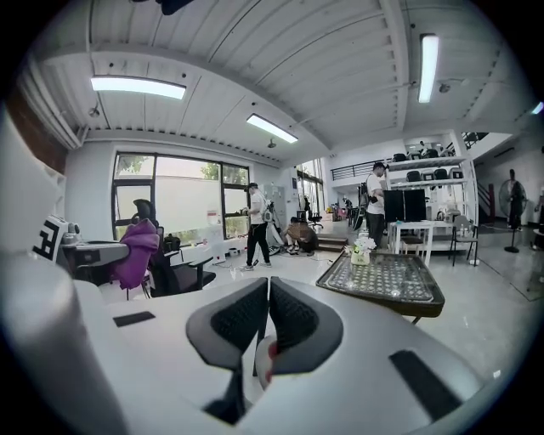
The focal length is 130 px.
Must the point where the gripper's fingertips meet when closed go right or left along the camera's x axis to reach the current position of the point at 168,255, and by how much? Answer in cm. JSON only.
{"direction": "left", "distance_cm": 113.3}

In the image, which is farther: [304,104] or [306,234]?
[306,234]

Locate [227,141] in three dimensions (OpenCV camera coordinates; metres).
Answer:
(-1.129, -1.861, 2.870)

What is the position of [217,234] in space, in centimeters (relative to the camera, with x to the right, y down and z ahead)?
(-120.0, 42.1, 265.3)

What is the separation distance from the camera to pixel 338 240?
124.35 inches

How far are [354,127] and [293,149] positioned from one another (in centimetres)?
180.3

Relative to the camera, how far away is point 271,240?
3.594 meters

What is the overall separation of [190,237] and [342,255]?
10.685 ft

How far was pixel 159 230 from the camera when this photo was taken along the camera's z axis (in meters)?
2.097

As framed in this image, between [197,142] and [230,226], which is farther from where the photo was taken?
[230,226]

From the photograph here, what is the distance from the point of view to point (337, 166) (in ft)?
14.268

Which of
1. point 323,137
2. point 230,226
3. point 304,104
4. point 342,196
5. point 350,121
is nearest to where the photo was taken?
point 304,104

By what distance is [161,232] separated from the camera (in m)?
2.122

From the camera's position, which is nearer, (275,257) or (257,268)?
(257,268)

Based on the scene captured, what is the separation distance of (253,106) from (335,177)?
12.696 feet

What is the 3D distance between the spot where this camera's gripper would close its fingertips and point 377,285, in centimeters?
69.7

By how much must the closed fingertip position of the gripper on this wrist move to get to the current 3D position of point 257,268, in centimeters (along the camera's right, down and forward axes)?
(-27.4, 97.0, 228.6)

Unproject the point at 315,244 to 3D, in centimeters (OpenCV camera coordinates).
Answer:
(99.4, 65.9, 282.9)

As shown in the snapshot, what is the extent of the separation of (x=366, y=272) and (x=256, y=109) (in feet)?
8.871

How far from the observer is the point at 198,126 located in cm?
209.4

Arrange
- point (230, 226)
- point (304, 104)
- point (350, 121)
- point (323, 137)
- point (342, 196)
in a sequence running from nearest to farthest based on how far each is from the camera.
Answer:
point (304, 104), point (350, 121), point (323, 137), point (230, 226), point (342, 196)

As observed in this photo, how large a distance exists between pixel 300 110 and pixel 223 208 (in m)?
2.959

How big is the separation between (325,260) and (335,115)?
2.976 meters

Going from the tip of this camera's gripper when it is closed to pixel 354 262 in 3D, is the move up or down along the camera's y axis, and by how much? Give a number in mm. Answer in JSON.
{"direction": "down", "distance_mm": 271}

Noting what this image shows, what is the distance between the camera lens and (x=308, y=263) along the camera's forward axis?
240.0 cm

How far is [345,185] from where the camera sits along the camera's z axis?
4.326 metres

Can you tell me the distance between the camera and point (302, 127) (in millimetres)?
2266
